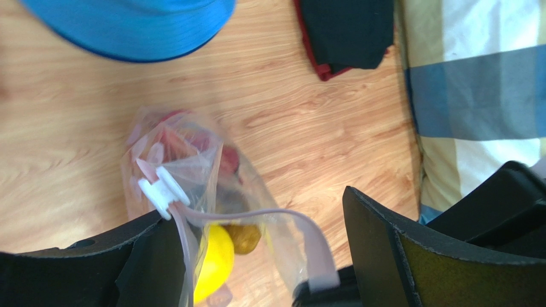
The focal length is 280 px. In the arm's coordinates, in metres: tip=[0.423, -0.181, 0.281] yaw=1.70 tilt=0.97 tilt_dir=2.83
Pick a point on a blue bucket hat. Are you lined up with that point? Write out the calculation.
Blue bucket hat: at (129, 30)
Going straight down, the gripper lands at: (173, 164)
Offset right in the image ~ -0.054 m
Offset up in the image ~ 0.156 m
Image right, in the arm's axes = (cos(yaw), sin(yaw)) = (cos(1.70), sin(1.70)) = (-0.129, 0.992)
Image up, in the arm's axes = (-sin(yaw), cos(yaw)) = (-0.992, -0.129)
Move = offset right * image right + offset up * image up = -0.054 * (-0.129, 0.992) + 0.156 * (-0.992, -0.129) = (-0.148, -0.074) m
New position = tip + move = (0.423, -0.181) + (-0.148, -0.074) = (0.275, -0.255) m
Length of the move = sqrt((-0.148)**2 + (-0.074)**2) = 0.165 m
Lined up (within 0.02 m)? 0.165 >= 0.02, so no
